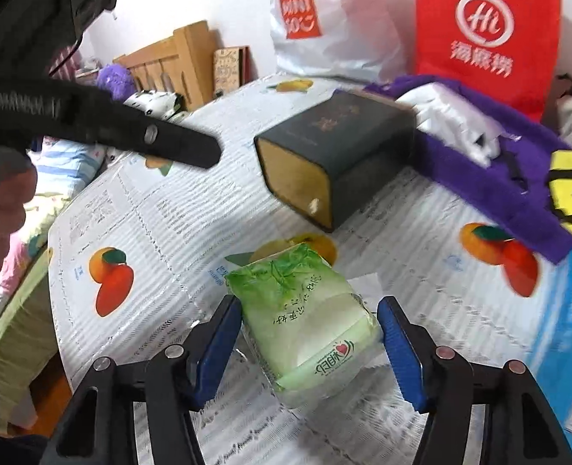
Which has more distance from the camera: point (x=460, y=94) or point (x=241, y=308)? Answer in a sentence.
Comparing point (x=460, y=94) and point (x=241, y=308), the more distant object is point (x=460, y=94).
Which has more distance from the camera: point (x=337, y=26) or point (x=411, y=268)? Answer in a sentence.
Comparing point (x=337, y=26) and point (x=411, y=268), the more distant object is point (x=337, y=26).
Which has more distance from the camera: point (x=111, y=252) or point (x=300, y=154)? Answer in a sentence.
Comparing point (x=111, y=252) and point (x=300, y=154), the more distant object is point (x=111, y=252).
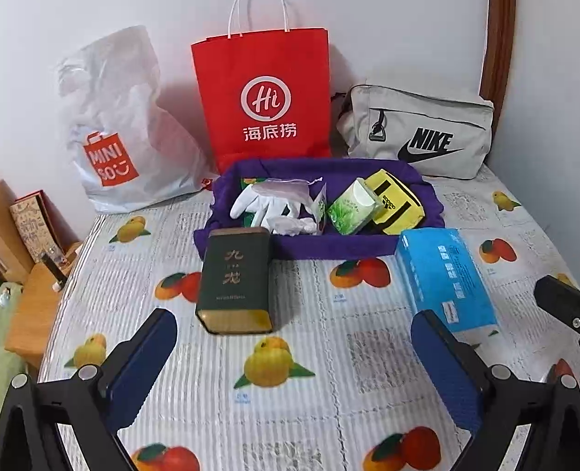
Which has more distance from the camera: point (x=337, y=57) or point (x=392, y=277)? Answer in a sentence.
Comparing point (x=337, y=57) and point (x=392, y=277), the more distant object is point (x=337, y=57).
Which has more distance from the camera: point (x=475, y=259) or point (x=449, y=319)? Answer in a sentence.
Comparing point (x=475, y=259) and point (x=449, y=319), the more distant object is point (x=475, y=259).
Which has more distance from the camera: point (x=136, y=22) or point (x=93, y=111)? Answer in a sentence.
Comparing point (x=136, y=22) and point (x=93, y=111), the more distant object is point (x=136, y=22).
